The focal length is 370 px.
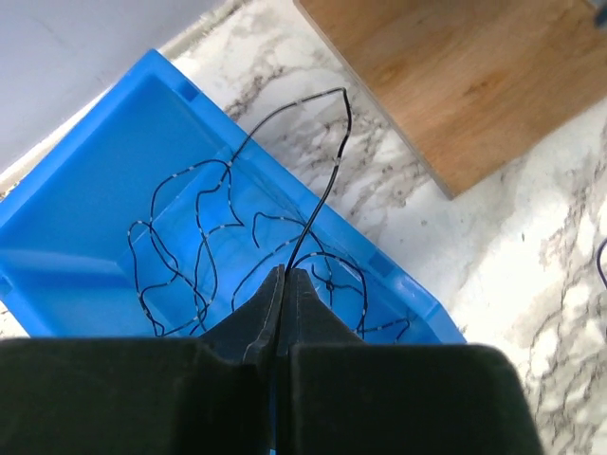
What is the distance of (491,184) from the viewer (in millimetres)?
280

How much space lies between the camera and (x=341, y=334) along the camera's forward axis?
8.3 cm

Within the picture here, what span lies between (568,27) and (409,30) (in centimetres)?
11.8

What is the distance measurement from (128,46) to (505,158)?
322 millimetres

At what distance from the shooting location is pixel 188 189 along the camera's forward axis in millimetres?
301

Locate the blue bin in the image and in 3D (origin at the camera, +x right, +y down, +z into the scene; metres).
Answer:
(81, 204), at (-0.139, -0.017, 0.228)

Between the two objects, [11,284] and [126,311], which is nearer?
[11,284]

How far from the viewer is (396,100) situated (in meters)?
0.285

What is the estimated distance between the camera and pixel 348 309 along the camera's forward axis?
274 millimetres

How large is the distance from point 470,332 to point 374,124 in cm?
17.4

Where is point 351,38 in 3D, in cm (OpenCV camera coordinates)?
(3.7, -15.7, 29.9)

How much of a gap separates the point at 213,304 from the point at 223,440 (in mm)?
250

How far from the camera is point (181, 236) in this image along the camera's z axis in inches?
11.60

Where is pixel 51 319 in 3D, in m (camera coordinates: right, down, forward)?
(-0.132, 0.046, 0.191)

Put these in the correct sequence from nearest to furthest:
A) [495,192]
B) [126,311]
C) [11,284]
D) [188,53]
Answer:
[11,284] → [126,311] → [495,192] → [188,53]

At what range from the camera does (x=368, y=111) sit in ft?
0.986

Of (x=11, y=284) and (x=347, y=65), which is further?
(x=347, y=65)

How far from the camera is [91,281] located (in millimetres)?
252
